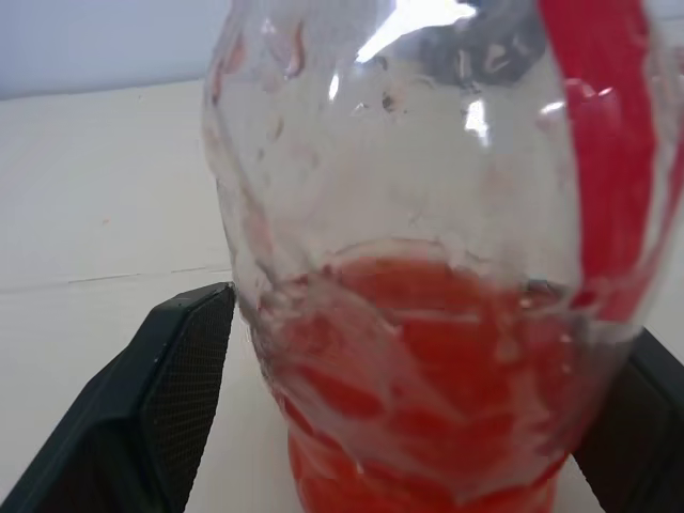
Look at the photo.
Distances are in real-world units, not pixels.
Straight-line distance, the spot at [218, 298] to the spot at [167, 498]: 4 cm.
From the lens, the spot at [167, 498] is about 6 cm away.
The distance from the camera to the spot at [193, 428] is 7 cm.
